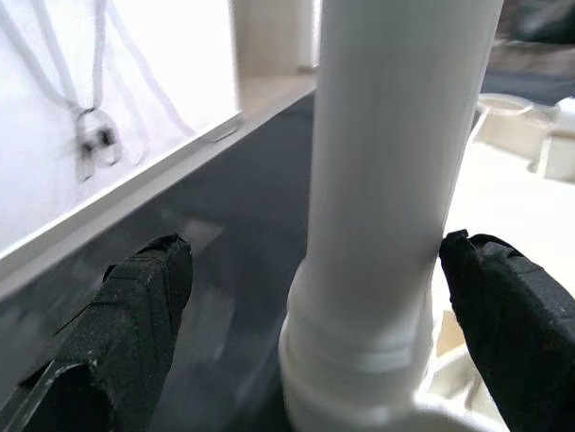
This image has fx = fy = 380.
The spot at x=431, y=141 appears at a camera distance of 74 mm.
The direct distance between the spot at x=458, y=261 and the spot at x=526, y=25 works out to 986 mm.
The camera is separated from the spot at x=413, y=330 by 104 mm.
